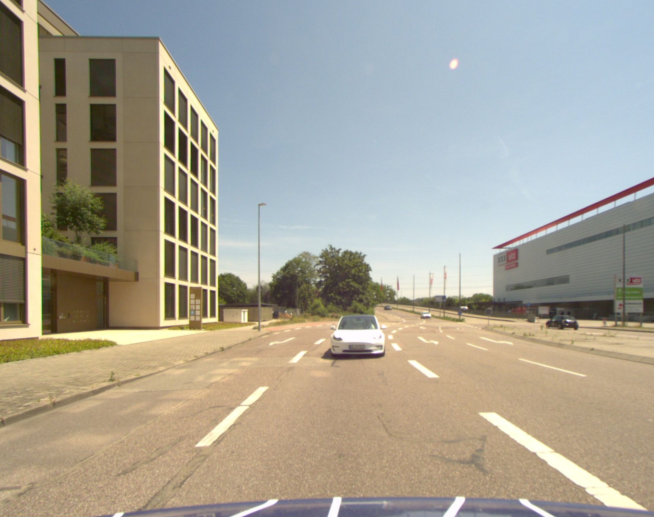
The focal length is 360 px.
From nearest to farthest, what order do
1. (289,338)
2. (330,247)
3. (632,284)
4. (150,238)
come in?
(289,338) < (150,238) < (632,284) < (330,247)

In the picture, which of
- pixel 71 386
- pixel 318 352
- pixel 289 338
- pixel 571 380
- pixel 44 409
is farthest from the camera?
pixel 289 338

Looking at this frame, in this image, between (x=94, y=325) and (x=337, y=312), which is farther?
(x=337, y=312)

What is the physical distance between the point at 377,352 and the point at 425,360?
163cm

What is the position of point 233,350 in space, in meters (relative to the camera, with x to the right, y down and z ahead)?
(-4.43, 4.37, 16.89)

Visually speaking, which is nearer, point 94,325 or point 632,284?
point 94,325

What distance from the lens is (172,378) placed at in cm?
997

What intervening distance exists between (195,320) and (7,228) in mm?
14255

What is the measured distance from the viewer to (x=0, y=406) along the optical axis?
21.6 ft

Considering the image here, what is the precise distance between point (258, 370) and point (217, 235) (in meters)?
35.4

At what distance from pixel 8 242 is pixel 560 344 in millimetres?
25172

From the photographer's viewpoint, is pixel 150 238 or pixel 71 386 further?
pixel 150 238

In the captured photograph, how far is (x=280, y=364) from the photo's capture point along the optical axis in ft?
38.5

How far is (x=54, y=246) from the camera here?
21.9 m

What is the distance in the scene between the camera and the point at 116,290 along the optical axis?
1154 inches

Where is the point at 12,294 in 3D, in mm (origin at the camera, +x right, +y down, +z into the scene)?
(-13694, 1638, 16199)

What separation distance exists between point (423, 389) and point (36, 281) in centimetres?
1858

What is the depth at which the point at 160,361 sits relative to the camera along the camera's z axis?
1285cm

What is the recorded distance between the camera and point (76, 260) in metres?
24.2

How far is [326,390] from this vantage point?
24.7ft

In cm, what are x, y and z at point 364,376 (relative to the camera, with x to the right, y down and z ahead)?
(94, 300, 885)

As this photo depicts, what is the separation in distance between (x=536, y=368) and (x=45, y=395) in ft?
39.4

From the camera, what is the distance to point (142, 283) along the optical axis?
29.3 meters
